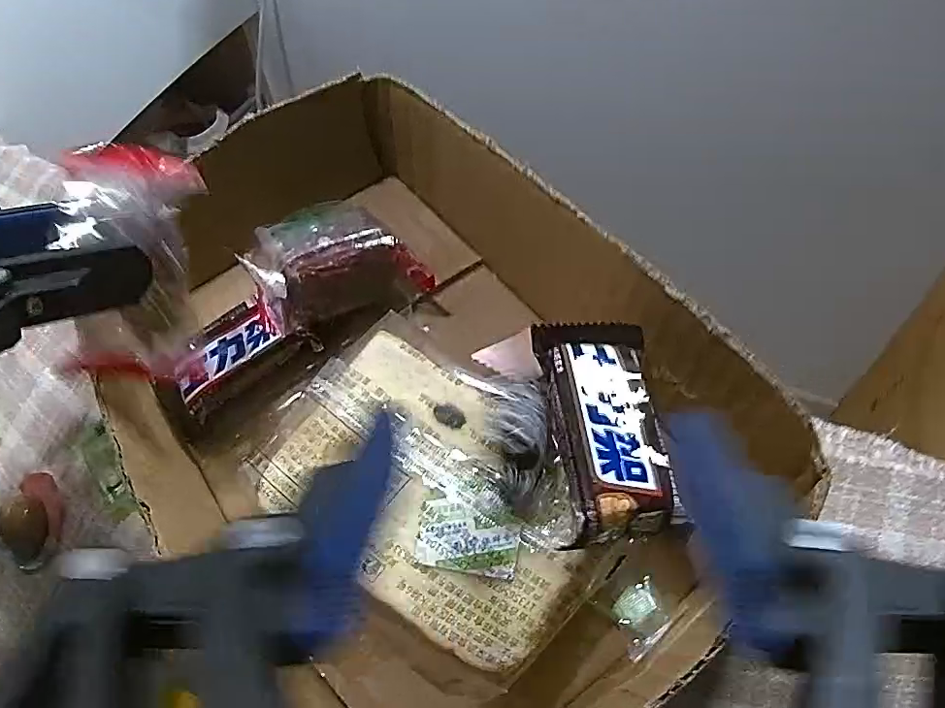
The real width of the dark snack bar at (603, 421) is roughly 3 cm.
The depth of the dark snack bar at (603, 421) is 16 cm.
